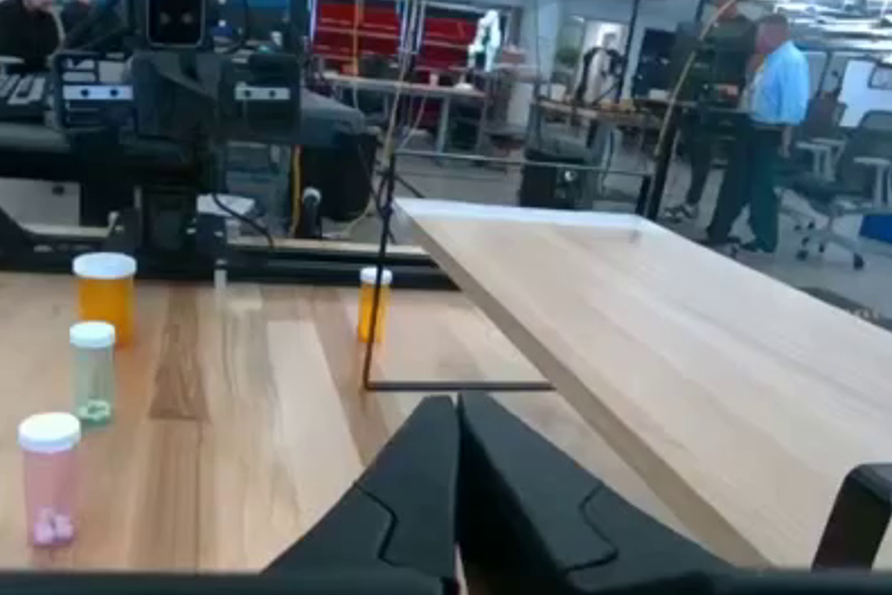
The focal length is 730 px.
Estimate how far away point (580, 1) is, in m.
4.369
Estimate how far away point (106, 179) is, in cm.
109.3
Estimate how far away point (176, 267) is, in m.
0.734
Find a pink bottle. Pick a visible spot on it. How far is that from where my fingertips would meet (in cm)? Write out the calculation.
Where the fingertips would meet: pixel (458, 426), depth ≈ 10.9 cm
Pink bottle: pixel (52, 429), depth ≈ 34.0 cm
Ahead = object depth − fingertip depth = 34.0 − 10.9 = 23.1 cm
Right of the fingertips ≈ -16.6 cm
Down from the fingertips ≈ 4.1 cm
Distance = √(ahead² + right² + down²) = √(23.1² + (-16.6)² + 4.1²) = 28.7 cm
